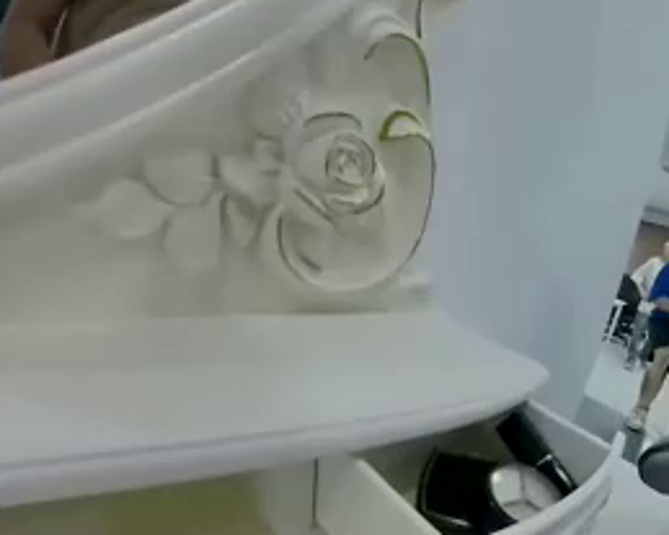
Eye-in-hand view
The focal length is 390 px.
how far away is pixel (290,125) from the camera in this shot
Measure in metres.
0.244 m
Am I right that pixel (520,158) is closer to the camera than pixel (189,174), or not? Write 1 for yes and 0 for no.
0
Would pixel (290,280) be farther from the viewpoint than pixel (654,91)? Write 1 for yes and 0 for no.
0
